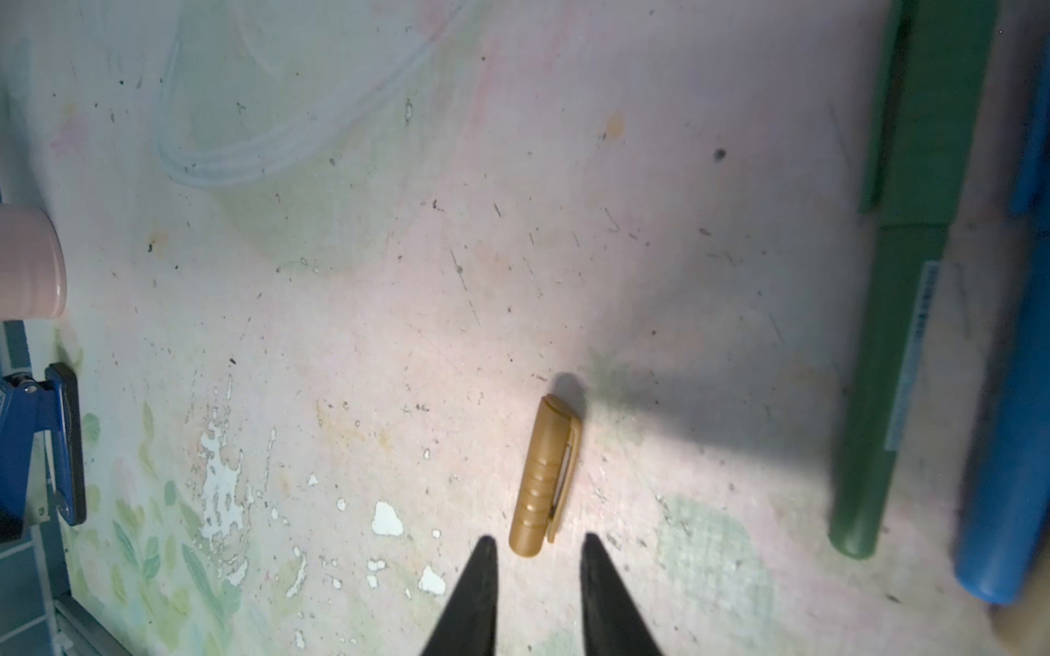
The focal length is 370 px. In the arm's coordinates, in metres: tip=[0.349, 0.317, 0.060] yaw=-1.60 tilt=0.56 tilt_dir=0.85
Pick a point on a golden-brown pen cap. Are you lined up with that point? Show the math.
Golden-brown pen cap: at (555, 429)
Spot straight below the gripper: (586, 473)
Offset right in the image ≈ -0.009 m
Offset up in the image ≈ 0.018 m
Image right, in the arm's axes = (cos(yaw), sin(yaw)) = (cos(-1.60), sin(-1.60)) = (-0.029, -1.000)
Image up, in the arm's axes = (-sin(yaw), cos(yaw)) = (1.000, -0.029)
Move = offset right × image right + offset up × image up = -0.009 × (-0.029, -1.000) + 0.018 × (1.000, -0.029) = (0.018, 0.008) m
Target = tip + move = (0.349, 0.317) + (0.018, 0.008) = (0.367, 0.325) m
Distance to move = √(0.018² + 0.008²) = 0.01970 m
Lined up (within 0.02 m)? 0.01970 < 0.02, so yes
